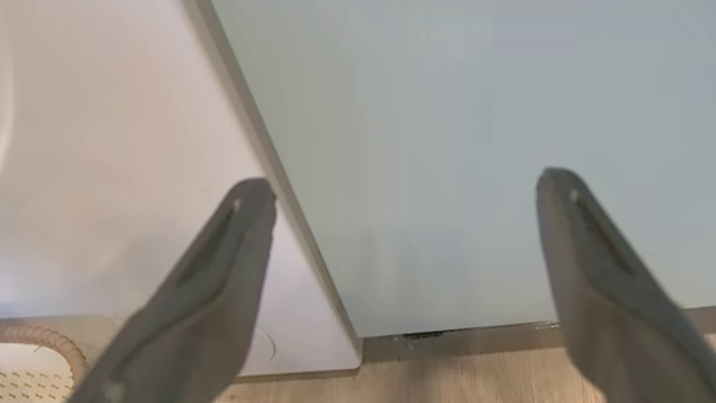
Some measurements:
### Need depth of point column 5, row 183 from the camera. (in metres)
0.360 metres.

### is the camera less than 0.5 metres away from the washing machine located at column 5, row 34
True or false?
True.

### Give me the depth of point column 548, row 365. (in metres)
0.526 metres.

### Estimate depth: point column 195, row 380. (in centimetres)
7.8 centimetres.

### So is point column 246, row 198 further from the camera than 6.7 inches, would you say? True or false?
False.

